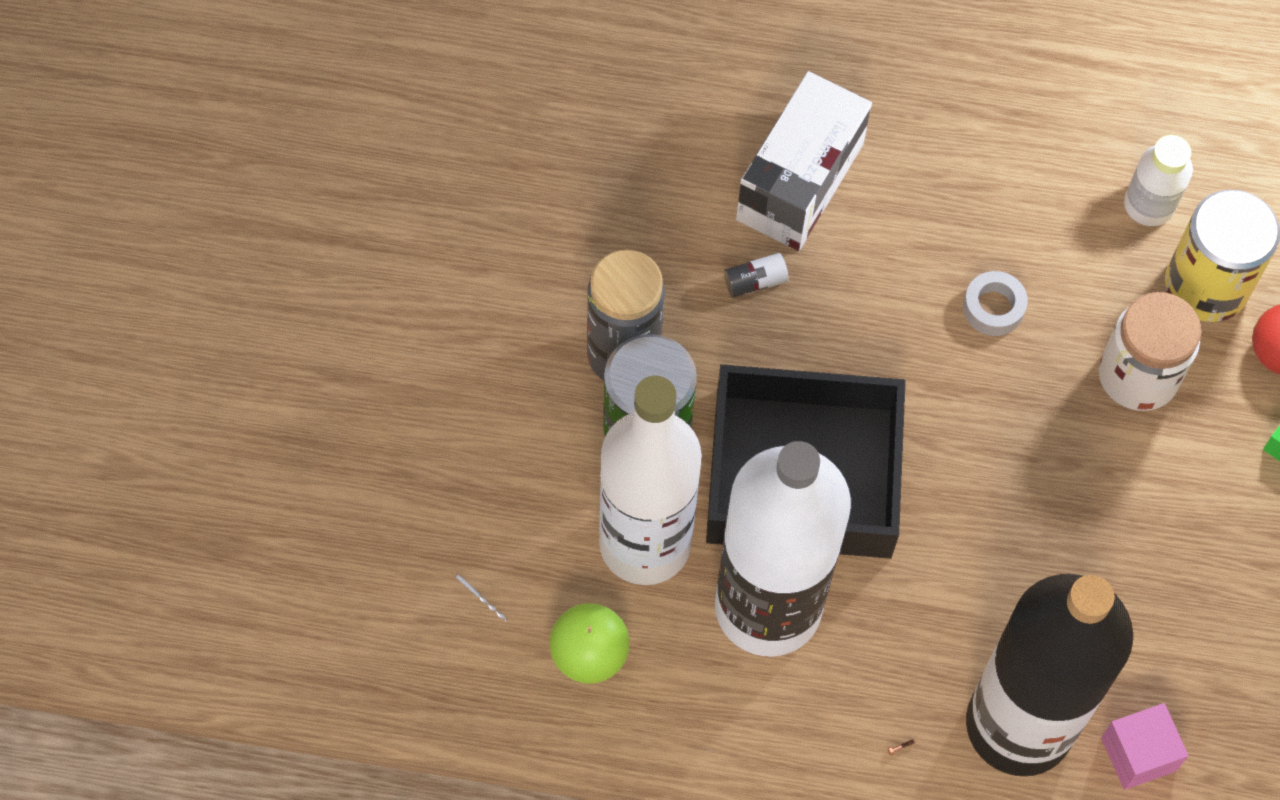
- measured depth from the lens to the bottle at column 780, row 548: 1.83 meters.
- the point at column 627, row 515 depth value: 1.94 meters.
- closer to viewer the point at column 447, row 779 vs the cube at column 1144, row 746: The cube at column 1144, row 746.
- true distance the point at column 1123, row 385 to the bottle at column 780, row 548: 0.43 meters.
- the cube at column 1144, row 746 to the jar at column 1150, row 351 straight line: 0.32 meters.
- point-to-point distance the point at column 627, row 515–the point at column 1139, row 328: 0.46 meters.
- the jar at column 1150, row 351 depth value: 2.06 meters.
